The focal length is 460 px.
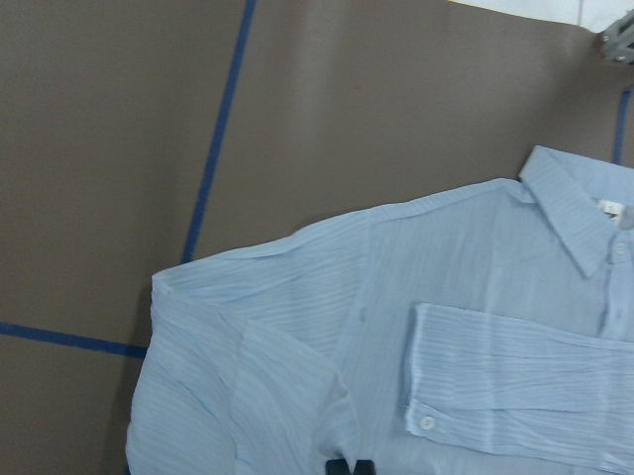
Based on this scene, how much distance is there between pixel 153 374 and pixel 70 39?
1.057 feet

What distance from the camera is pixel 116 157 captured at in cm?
42.1

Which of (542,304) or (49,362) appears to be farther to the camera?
(542,304)

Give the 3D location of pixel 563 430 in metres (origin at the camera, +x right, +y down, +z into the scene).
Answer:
(0.222, 0.173, 0.416)

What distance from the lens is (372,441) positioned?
0.401m

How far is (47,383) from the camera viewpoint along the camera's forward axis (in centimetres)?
38.6

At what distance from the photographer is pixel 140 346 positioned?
398mm

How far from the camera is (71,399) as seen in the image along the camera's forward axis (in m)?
0.386

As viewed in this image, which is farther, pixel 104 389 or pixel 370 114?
pixel 370 114

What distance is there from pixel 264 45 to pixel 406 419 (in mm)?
376

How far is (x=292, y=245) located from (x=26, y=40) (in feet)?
1.041

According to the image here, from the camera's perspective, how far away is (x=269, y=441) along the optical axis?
352mm

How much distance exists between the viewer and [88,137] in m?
0.421

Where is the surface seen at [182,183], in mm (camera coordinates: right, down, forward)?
(-124, -52, 423)

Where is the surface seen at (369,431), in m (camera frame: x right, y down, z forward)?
(0.046, 0.168, 0.403)

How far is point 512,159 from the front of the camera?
0.456 metres

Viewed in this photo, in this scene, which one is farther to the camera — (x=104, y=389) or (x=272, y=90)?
(x=272, y=90)

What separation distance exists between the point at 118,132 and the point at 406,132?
272 mm

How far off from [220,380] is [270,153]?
0.208m

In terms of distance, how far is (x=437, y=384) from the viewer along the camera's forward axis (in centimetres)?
41.3

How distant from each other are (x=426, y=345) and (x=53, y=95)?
412mm
